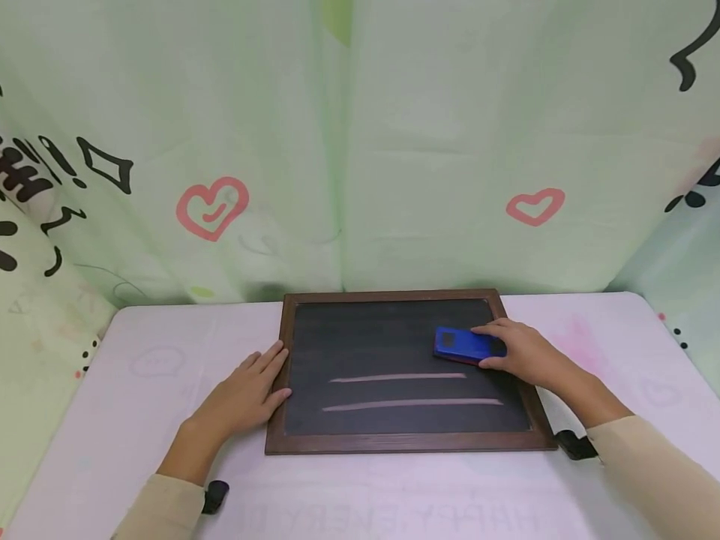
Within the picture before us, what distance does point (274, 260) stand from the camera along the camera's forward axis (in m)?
0.669

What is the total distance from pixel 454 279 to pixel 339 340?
25.5 centimetres

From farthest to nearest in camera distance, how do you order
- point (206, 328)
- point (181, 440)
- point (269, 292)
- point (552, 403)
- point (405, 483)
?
point (269, 292)
point (206, 328)
point (552, 403)
point (405, 483)
point (181, 440)

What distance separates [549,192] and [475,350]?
0.946ft

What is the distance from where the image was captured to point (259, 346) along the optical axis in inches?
24.96

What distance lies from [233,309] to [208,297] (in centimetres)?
6.2

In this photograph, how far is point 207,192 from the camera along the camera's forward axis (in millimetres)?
519

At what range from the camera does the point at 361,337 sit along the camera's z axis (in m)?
0.624

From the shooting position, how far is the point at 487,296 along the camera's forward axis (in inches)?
26.76

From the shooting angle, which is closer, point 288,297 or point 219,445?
point 219,445

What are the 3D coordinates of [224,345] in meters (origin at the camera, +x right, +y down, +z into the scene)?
(-0.239, 0.147, 0.631)

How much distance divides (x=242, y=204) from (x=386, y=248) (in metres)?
0.251

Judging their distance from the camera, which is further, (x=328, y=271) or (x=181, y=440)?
(x=328, y=271)

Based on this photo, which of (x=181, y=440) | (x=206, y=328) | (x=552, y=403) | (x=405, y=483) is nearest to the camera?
(x=181, y=440)

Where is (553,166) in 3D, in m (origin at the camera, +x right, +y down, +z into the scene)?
(0.269, -0.161, 0.527)

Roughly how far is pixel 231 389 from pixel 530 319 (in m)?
0.527

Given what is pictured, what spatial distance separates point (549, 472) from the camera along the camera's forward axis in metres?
0.509

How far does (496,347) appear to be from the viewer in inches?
22.90

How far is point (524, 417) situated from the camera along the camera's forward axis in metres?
0.535

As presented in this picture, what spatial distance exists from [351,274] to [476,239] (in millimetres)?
228

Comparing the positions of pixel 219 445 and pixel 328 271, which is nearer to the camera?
pixel 219 445

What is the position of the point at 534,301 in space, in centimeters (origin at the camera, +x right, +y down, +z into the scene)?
(33.9, 6.8, 73.2)

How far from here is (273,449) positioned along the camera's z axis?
1.675 feet
